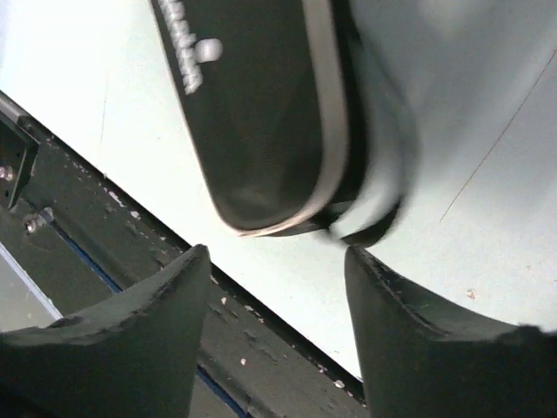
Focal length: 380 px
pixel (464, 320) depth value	76 millimetres.
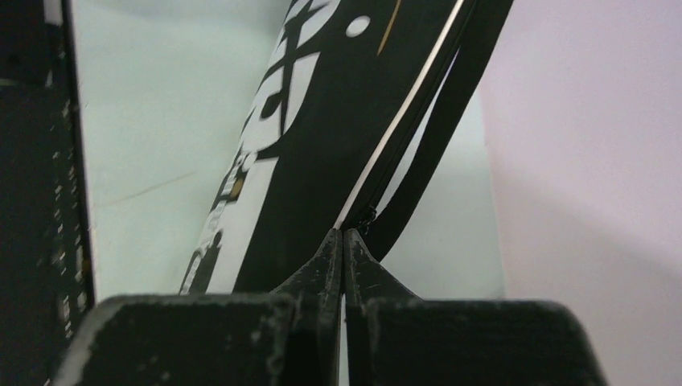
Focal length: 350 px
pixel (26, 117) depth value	204 millimetres.
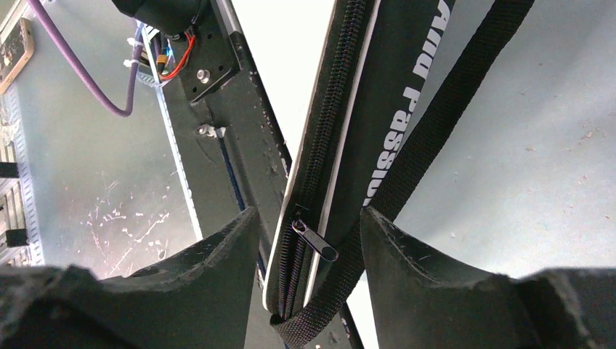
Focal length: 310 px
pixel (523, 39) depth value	196 millimetres.
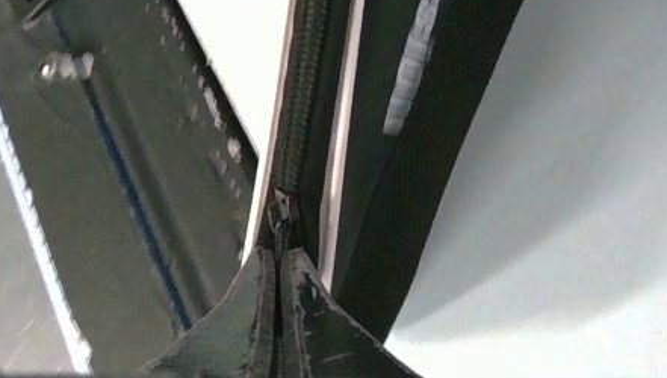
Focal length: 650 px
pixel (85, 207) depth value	314 millimetres.
